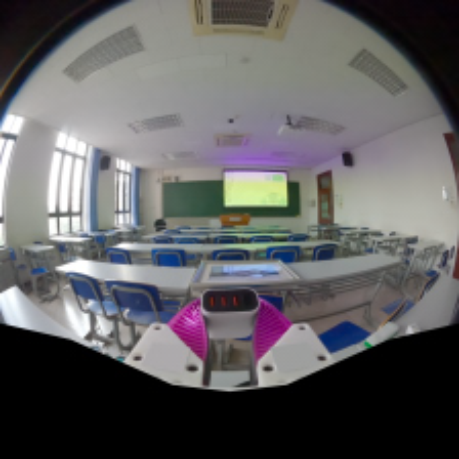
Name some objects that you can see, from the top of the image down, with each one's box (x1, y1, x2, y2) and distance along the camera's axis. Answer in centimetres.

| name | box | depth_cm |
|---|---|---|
| black wall speaker | [342, 152, 352, 166] | 408.8 |
| black wall speaker | [100, 156, 111, 170] | 406.7 |
| projector screen | [223, 170, 289, 207] | 658.8 |
| brown wooden door | [318, 170, 334, 223] | 580.0 |
| green chalkboard | [164, 180, 299, 217] | 668.4 |
| wooden podium | [219, 213, 250, 225] | 554.3 |
| blue chair | [311, 244, 336, 260] | 184.4 |
| blue chair | [266, 246, 301, 262] | 181.9 |
| blue chair | [152, 248, 186, 266] | 183.4 |
| blue chair | [211, 248, 250, 260] | 171.3 |
| blue chair | [107, 248, 131, 264] | 169.9 |
| white desk | [55, 260, 195, 297] | 100.2 |
| blue chair | [66, 273, 129, 350] | 89.6 |
| blue chair | [105, 281, 178, 346] | 89.8 |

